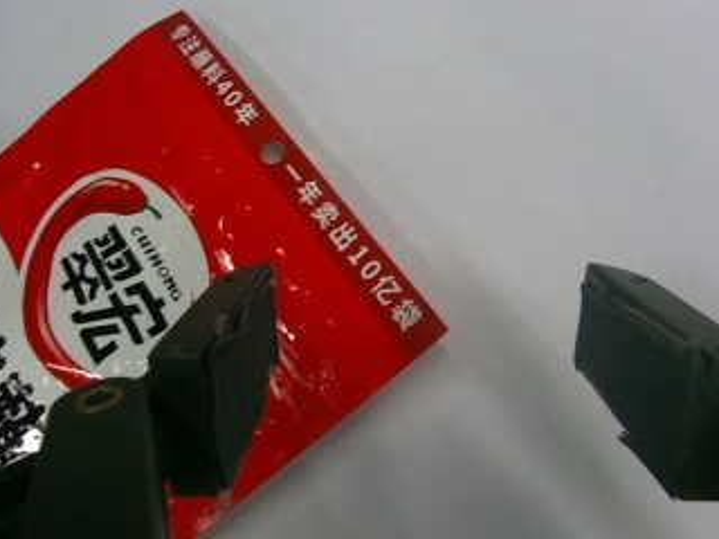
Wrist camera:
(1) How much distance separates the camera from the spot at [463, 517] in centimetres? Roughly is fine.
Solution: 13
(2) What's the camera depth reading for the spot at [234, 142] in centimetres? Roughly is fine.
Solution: 16
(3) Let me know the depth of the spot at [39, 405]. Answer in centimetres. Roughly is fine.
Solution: 16
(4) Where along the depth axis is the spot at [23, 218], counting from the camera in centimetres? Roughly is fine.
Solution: 18
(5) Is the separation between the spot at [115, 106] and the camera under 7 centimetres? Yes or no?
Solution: no
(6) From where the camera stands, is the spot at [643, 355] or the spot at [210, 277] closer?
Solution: spot at [643, 355]
